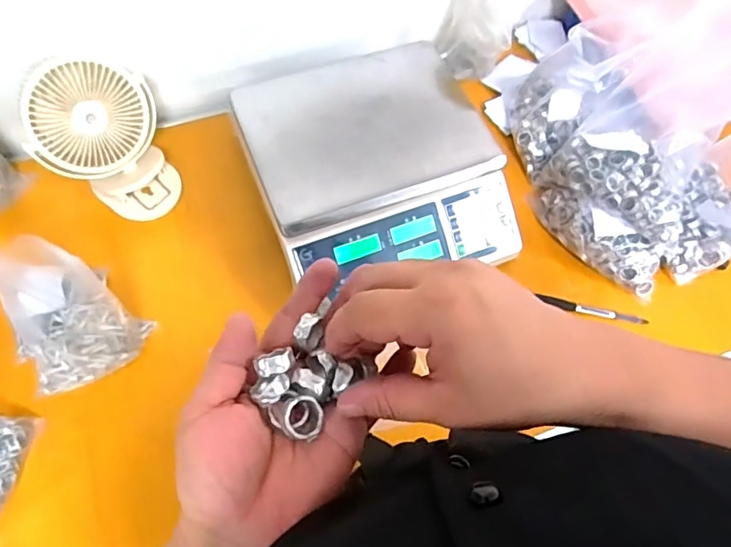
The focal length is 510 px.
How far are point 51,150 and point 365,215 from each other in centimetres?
37.0

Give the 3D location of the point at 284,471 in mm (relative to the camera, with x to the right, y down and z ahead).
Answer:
(-37, 92, 235)

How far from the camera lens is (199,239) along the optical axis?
664 mm

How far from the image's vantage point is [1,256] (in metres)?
0.510

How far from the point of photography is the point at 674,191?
2.025 ft

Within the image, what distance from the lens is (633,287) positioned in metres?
0.660

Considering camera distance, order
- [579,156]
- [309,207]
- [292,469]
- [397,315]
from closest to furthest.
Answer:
[397,315], [292,469], [309,207], [579,156]

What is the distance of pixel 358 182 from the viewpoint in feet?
1.963

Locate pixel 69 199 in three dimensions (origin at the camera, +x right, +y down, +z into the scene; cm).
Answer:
(-39.4, -9.9, 67.1)

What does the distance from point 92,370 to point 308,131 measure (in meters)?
0.363

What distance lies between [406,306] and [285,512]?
110mm

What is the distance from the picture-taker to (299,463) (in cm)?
23.7

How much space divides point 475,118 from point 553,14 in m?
0.345

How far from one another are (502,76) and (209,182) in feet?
1.576

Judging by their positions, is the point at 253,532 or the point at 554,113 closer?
the point at 253,532

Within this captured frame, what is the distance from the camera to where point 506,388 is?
0.671ft

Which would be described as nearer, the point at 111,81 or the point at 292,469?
the point at 292,469

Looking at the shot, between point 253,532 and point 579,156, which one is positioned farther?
point 579,156

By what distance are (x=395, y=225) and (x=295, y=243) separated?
123mm

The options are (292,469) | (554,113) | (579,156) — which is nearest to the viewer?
(292,469)

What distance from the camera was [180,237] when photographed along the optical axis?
664mm

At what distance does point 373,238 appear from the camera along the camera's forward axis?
60.8cm

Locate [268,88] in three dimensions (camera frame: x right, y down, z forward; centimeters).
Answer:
(-12.0, -23.0, 63.1)
